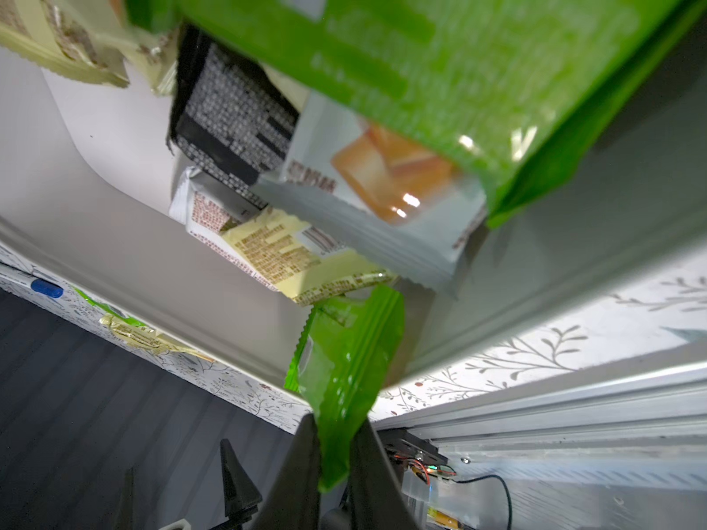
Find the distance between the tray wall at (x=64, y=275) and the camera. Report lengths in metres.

In this image, the depth of the tray wall at (x=64, y=275) is roughly 0.138 m.

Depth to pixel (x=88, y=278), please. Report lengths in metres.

Looking through the camera, pixel (x=88, y=278) is about 0.142 m away.

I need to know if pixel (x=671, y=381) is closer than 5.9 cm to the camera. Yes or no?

No

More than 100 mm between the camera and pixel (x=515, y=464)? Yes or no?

Yes

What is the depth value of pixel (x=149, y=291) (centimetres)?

From where the picture was taken, pixel (x=149, y=291) is about 15.0 cm away.

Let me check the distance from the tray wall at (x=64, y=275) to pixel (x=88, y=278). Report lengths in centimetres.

The tray wall at (x=64, y=275) and pixel (x=88, y=278) sit about 1.0 cm from each other.

